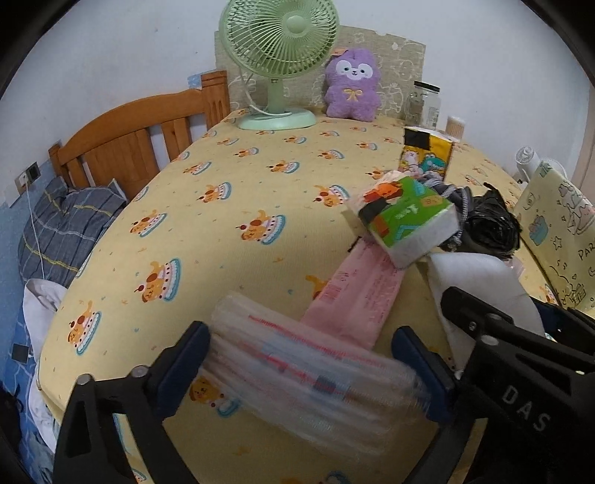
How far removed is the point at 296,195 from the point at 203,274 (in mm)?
114

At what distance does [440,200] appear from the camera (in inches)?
4.74

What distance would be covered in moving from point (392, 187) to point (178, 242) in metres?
0.170

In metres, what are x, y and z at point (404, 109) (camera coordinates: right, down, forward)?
(0.285, -0.409, 0.476)

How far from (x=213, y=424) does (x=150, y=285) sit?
0.101m

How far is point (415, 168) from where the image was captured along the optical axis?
0.643 feet

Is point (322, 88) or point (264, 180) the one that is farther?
point (322, 88)

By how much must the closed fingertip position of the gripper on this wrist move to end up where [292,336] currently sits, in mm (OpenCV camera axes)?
(-3, -2, -36)

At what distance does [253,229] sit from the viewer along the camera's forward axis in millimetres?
174

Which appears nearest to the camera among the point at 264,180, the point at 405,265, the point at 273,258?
the point at 405,265

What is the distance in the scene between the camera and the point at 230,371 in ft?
0.310

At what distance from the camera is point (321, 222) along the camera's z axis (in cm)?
18.0

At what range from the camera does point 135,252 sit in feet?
0.509

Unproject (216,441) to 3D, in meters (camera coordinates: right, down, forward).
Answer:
(-0.037, 0.081, 0.073)

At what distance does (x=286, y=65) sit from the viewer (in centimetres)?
28.0

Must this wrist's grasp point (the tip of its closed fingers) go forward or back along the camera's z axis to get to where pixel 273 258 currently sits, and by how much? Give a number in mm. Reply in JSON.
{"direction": "forward", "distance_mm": 23}

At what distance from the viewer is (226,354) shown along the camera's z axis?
0.098 m

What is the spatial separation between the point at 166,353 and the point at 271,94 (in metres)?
0.491

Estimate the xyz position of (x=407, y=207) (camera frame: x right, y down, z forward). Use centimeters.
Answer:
(6.8, -3.4, 13.2)

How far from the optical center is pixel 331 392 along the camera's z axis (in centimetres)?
8.2

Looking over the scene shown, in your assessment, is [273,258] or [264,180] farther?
[264,180]

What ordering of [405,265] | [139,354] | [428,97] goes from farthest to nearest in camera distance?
[428,97], [405,265], [139,354]

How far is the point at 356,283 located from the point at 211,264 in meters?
0.096

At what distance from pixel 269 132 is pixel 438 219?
0.354 m

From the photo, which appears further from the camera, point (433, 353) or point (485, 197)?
point (485, 197)

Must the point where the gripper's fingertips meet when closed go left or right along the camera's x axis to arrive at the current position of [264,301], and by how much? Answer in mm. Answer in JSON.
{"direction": "left", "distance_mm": 20}

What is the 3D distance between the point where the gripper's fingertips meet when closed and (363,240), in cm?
7.1
